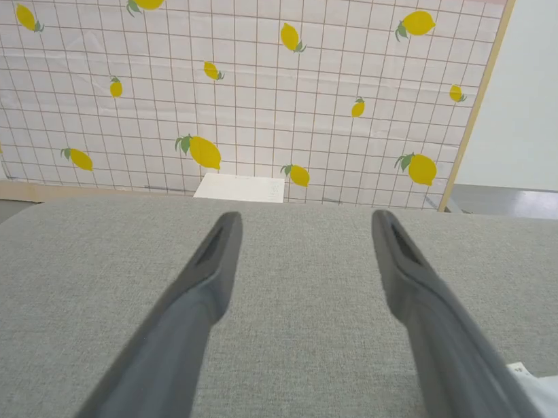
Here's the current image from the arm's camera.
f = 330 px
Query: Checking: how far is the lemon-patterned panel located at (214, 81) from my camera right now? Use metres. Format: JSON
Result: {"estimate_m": 0.781}
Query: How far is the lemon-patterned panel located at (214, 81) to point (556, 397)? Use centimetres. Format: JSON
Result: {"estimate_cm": 79.3}
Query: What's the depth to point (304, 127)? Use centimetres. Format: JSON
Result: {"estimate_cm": 83.3}
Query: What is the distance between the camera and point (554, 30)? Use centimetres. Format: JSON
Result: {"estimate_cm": 83.4}
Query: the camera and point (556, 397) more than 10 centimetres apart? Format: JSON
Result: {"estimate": true}
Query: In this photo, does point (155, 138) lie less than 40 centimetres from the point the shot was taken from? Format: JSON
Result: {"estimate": false}
